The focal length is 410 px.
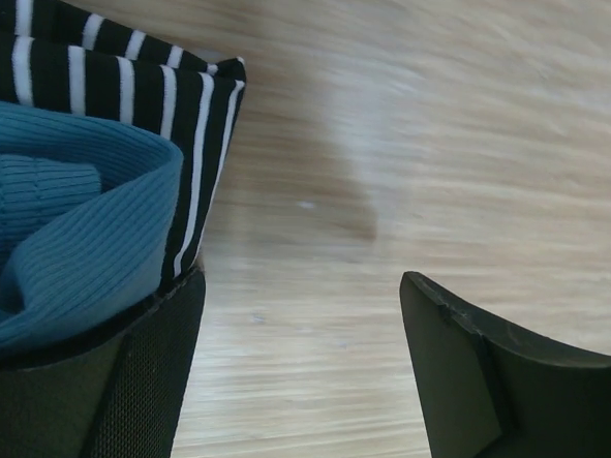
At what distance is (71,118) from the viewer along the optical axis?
9.4 centimetres

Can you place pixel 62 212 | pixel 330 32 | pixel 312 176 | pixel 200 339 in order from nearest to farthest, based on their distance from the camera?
1. pixel 62 212
2. pixel 330 32
3. pixel 312 176
4. pixel 200 339

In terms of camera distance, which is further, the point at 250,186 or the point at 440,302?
the point at 250,186

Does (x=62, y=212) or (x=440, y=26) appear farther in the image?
(x=440, y=26)

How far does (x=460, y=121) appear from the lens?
145 mm

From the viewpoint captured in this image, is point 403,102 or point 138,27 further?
point 403,102

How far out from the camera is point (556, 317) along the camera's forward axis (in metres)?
0.220

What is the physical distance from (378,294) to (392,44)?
0.102 metres

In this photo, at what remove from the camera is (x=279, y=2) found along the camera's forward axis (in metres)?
0.112

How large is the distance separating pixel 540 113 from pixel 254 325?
0.141m

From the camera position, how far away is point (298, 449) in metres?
0.227

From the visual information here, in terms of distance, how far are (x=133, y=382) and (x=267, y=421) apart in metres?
0.137

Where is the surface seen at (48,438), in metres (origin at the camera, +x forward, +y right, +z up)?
(0.061, -0.038, -0.031)

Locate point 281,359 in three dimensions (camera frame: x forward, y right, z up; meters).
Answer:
(0.186, -0.011, -0.060)

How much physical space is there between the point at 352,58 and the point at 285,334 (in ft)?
0.378

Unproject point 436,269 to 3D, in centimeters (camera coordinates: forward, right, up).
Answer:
(18.0, 5.9, -1.8)

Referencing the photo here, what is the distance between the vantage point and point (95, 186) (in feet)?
0.328

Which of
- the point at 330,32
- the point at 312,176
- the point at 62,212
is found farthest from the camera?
the point at 312,176

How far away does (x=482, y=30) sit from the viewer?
12.9 cm

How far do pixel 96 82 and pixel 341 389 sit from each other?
0.577 ft

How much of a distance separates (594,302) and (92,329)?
24.8cm

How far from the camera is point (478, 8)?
125mm

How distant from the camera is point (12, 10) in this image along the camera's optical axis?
0.303 ft
